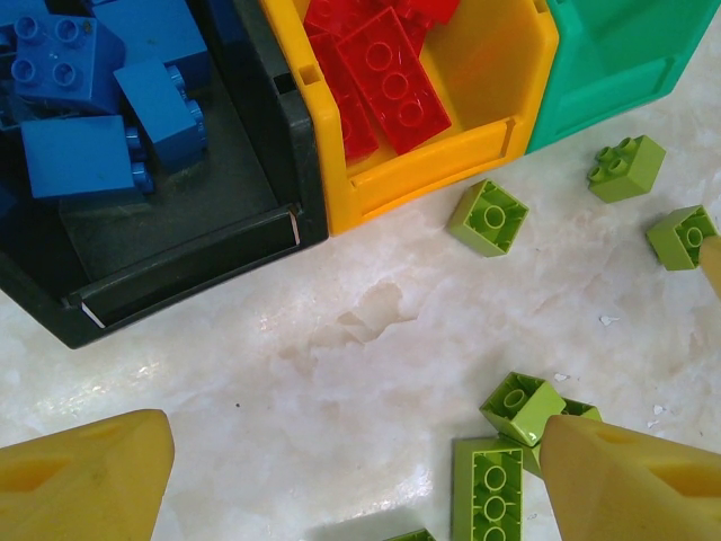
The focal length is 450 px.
the black container at 180,276 L-R distance from jaws:
Left 7.5 centimeters.
the long lime lego at 488,490 L/R of the jaws:
Right.
wrist cam up-down from the tool axis to the long lime lego at 488,490:
Down 14.0 centimeters.
gripper advance to level with the black container at 180,276:
10.0 centimeters.
the long lime lego at 488,490 ahead of fingertips along the approach axis:
9.5 centimeters.
the green container at 631,68 side relative to gripper (left/right):
Right.
the green container at 631,68 distance along gripper axis:
21.3 centimeters.
